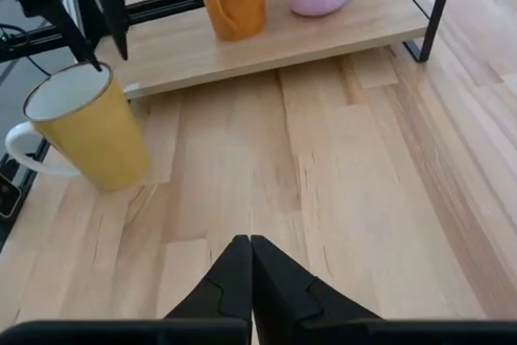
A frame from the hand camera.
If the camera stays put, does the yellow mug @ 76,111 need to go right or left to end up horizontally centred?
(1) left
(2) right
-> (2) right
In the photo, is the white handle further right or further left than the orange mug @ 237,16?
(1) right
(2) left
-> (2) left
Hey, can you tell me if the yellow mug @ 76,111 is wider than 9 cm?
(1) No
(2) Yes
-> (2) Yes
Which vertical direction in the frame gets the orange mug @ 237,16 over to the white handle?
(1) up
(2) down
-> (2) down
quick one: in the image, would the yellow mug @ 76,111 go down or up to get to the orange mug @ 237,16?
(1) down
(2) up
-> (2) up
